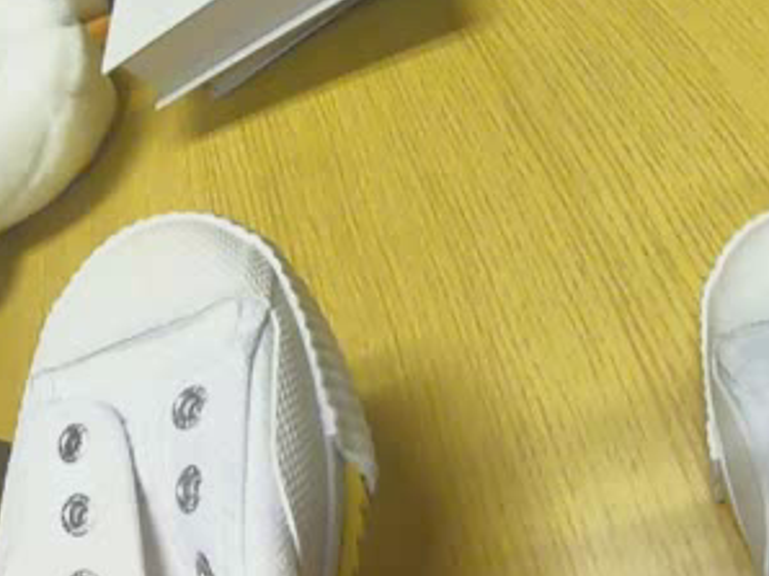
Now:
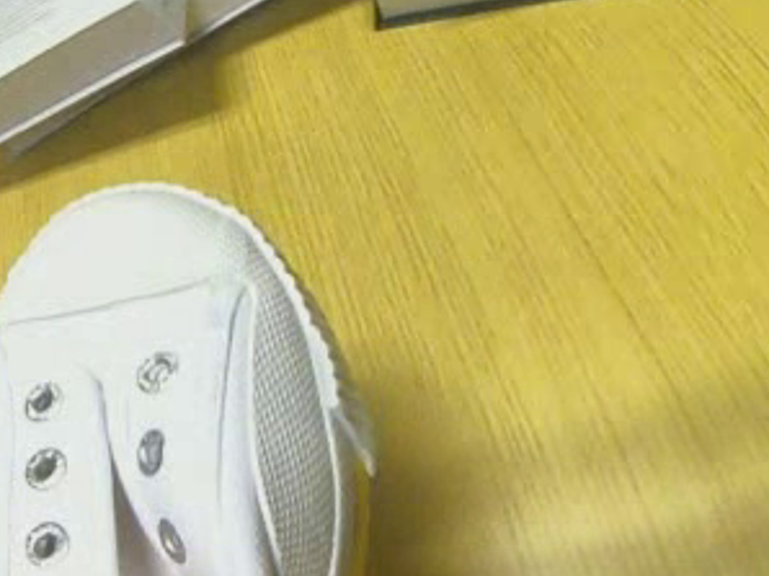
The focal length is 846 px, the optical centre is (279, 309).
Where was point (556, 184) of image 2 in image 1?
out of view
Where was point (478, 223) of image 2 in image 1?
out of view
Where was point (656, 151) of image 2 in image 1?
out of view
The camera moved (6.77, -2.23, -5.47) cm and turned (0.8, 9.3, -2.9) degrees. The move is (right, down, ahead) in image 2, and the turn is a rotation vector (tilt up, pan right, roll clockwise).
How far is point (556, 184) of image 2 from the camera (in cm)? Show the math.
In image 1: out of view, so can't triangulate
Estimated depth ≈ 33.1 cm
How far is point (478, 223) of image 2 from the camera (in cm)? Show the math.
In image 1: out of view, so can't triangulate
Estimated depth ≈ 33.8 cm
